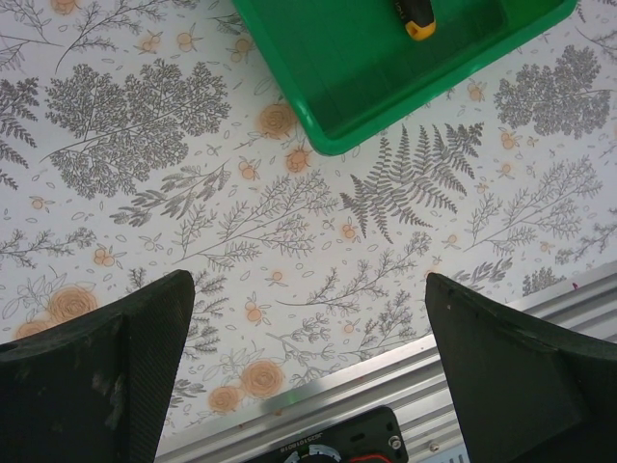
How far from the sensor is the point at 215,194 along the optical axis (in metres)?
0.33

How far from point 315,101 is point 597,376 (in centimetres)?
30.4

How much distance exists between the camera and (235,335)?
0.35 metres

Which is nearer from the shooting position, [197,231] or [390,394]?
[197,231]

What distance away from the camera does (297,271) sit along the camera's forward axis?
35.6 cm

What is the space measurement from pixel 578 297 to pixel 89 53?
0.54m

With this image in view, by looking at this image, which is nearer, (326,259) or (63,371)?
(63,371)

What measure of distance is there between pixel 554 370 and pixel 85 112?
0.35 meters

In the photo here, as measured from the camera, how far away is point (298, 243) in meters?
0.35

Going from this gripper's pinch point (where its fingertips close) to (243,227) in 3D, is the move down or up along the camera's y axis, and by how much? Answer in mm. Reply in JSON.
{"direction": "up", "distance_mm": 23}

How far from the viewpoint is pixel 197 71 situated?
1.039ft

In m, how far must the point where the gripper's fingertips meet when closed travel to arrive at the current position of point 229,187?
0.21

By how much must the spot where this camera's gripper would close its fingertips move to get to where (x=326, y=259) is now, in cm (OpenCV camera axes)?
(1.9, 0.7, 21.0)

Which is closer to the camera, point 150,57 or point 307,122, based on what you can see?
point 307,122

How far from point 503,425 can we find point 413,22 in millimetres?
323

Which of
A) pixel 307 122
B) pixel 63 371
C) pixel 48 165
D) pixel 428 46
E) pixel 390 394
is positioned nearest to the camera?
pixel 63 371

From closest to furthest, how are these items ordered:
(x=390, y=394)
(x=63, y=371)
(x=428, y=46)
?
(x=63, y=371)
(x=428, y=46)
(x=390, y=394)

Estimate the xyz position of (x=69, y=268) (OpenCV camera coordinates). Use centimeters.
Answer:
(-20.2, 3.1, 32.2)

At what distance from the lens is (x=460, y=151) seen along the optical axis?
36.5cm

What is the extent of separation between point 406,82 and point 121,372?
0.34 m

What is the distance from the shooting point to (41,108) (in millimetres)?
301

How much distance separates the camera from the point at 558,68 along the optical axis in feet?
1.21

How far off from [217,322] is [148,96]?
20.6 cm

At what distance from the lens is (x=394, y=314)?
1.243ft

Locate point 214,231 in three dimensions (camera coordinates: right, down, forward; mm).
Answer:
(-81, 0, 338)

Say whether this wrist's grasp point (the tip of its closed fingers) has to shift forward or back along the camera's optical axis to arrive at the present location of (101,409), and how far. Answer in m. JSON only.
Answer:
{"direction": "back", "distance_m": 0.069}

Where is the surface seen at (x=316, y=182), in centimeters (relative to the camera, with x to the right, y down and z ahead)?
(1.1, -4.5, 34.7)
